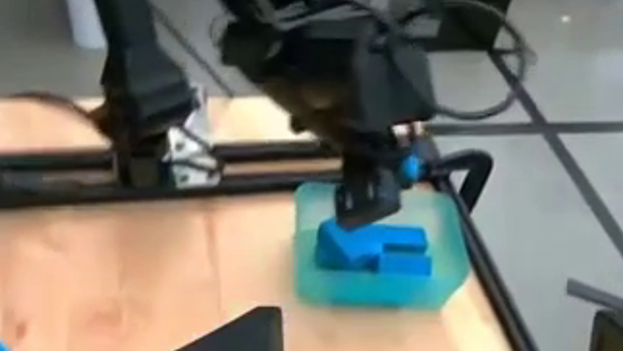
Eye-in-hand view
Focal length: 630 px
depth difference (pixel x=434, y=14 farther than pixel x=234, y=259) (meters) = 1.80
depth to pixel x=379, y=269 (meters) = 0.68
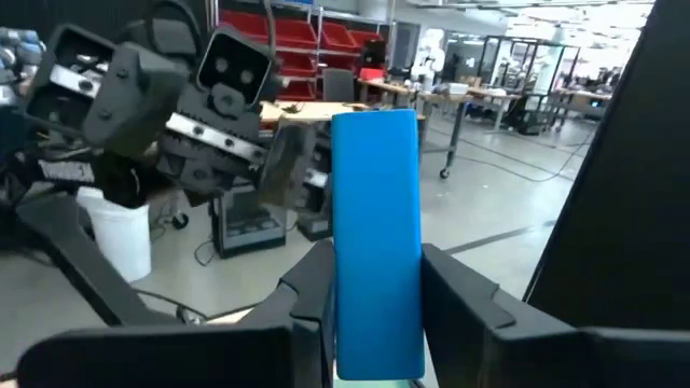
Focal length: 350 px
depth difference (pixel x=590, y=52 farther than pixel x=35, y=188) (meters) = 5.15
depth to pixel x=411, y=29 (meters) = 5.10
